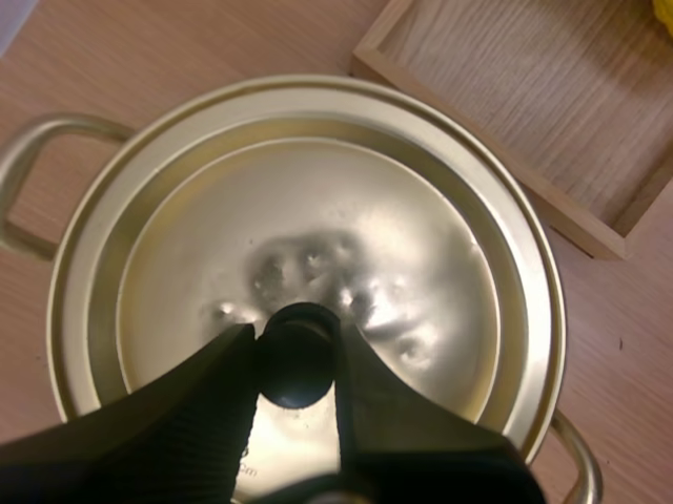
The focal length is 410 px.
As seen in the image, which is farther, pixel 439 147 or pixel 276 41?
pixel 276 41

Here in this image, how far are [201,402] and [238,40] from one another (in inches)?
7.30

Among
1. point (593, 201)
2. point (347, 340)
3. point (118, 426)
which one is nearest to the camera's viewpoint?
point (118, 426)

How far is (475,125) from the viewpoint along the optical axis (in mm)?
196

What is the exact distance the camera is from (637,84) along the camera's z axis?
0.660 ft

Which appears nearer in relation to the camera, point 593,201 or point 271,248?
point 271,248

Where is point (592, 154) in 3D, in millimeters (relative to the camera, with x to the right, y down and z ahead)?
(124, -48, 203)

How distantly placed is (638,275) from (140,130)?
0.799ft

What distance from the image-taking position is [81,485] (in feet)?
0.159

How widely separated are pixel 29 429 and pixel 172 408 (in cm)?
20.7

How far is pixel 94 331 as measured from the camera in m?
0.137

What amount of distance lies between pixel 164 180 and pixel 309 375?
80mm

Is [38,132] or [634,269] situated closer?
[38,132]

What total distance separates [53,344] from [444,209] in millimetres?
138

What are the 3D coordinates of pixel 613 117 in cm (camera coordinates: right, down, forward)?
(13.4, -6.7, 20.2)

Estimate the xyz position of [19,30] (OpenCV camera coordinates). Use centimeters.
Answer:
(-16.2, -11.0, 20.3)

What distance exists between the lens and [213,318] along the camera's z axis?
5.75 inches

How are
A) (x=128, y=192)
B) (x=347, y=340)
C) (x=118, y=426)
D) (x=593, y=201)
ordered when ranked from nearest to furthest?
(x=118, y=426)
(x=347, y=340)
(x=128, y=192)
(x=593, y=201)

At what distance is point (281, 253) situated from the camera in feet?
0.473

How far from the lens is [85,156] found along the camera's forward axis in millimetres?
208

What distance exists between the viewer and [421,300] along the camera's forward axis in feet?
0.474

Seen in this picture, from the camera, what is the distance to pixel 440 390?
14.5 cm

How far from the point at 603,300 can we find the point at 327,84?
0.606 feet
